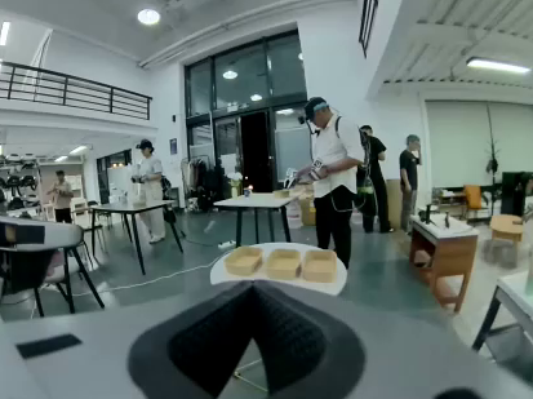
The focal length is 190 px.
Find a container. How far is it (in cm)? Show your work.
Location: (284, 261)
Edge pixels: (266, 264), (300, 264)
Apparent size = 300 - 266 = 34 px
True size: about 12.7 cm
Depth = focal length * true size / apparent size = 190 * 12.7 / 34 = 71.0 cm
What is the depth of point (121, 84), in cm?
449.8
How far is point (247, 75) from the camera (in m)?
4.670
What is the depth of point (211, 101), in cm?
498.4
